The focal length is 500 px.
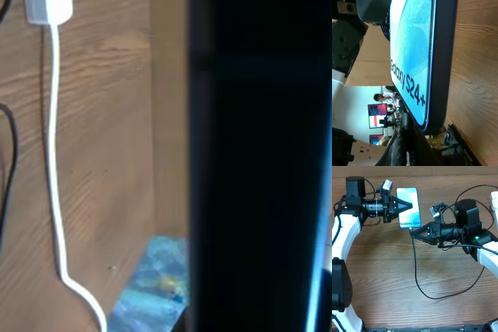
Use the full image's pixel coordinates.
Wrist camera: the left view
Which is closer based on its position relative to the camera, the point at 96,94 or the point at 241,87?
the point at 241,87

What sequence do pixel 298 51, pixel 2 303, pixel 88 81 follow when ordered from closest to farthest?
pixel 298 51 < pixel 2 303 < pixel 88 81

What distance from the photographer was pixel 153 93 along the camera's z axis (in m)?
0.97

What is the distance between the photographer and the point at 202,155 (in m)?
0.05

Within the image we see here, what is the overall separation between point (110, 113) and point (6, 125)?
28.0 centimetres

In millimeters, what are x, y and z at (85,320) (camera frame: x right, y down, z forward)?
(-110, 215, 722)

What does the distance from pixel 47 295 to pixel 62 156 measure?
0.16m

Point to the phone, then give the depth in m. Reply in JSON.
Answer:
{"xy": [271, 105], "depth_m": 0.047}

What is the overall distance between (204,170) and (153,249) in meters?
1.07

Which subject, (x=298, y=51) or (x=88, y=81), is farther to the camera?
(x=88, y=81)

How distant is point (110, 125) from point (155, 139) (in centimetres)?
25.6

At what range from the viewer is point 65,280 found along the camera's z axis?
0.63 m

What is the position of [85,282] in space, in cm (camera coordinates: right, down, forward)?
(-10.8, 15.9, 70.9)

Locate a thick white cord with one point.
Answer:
(51,152)

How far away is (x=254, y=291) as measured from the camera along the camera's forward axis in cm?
5.5

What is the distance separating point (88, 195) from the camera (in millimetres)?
698

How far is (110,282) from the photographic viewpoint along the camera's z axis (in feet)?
2.64

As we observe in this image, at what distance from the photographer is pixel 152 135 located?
0.99 metres

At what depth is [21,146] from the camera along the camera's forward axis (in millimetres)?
513
